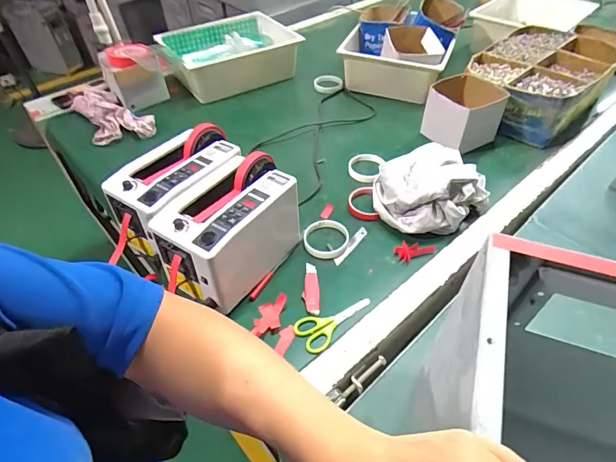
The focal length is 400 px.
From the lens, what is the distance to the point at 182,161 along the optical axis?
67.4 centimetres

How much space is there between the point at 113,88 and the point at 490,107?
3.059 ft

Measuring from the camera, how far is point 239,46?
1.067m

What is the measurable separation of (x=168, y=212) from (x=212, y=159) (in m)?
0.147

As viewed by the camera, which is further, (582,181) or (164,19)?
(164,19)

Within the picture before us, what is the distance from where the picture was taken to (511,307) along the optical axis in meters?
0.383

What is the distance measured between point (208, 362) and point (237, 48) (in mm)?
1022

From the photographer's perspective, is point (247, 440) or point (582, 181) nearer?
point (582, 181)

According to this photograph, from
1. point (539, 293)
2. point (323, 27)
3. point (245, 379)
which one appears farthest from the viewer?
point (323, 27)

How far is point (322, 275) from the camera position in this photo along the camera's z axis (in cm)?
72.1

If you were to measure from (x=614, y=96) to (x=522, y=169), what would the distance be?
0.499 metres

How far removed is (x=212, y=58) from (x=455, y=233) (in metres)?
0.855

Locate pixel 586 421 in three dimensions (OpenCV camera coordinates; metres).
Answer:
(0.341, 0.234, 0.486)

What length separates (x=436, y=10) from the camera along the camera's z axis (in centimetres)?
118.8

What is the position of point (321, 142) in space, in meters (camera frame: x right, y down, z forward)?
(0.035, -0.226, 1.017)

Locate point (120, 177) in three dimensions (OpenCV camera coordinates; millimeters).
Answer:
(-308, -87, 649)

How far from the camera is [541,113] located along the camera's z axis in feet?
2.926

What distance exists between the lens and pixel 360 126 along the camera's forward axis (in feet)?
3.375

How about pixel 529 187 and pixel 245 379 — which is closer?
pixel 245 379

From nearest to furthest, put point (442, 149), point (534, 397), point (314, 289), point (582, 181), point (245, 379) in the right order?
point (245, 379)
point (534, 397)
point (314, 289)
point (442, 149)
point (582, 181)

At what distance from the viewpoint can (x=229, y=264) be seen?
76.3 cm

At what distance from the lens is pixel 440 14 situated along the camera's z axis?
120.9 centimetres

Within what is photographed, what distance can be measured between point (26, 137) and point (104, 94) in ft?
5.391
